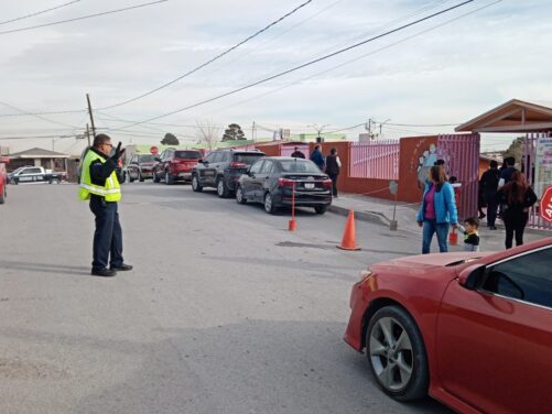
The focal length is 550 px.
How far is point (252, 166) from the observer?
16.4 meters

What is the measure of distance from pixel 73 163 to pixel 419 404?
6877 cm

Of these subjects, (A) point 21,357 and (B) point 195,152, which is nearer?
(A) point 21,357

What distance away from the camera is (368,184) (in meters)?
19.6

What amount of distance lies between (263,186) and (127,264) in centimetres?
763

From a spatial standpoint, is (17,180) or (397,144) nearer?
(397,144)

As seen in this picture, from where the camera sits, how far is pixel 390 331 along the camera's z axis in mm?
4006

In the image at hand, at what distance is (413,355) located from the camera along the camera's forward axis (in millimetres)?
3733

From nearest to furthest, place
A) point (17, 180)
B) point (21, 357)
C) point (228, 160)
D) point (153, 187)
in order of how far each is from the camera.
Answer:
1. point (21, 357)
2. point (228, 160)
3. point (153, 187)
4. point (17, 180)

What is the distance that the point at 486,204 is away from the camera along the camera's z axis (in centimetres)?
1359

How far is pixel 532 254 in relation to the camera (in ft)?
10.4

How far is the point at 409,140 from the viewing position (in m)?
17.1

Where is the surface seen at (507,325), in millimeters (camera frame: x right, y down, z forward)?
(1302, 667, 3047)

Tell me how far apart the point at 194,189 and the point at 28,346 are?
1713cm

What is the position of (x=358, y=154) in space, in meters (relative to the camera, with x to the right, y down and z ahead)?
(3.08, -1.95, 20.32)

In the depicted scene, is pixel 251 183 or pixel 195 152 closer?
pixel 251 183

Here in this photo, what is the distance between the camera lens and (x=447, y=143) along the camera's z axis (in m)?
15.2

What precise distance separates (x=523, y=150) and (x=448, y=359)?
35.2 ft

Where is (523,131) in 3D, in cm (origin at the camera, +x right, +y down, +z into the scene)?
(613, -187, 1337)

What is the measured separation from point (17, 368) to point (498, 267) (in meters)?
3.68

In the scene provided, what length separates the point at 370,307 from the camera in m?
4.28

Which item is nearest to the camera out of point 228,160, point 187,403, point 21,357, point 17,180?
point 187,403

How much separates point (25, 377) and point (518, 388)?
3.48 m
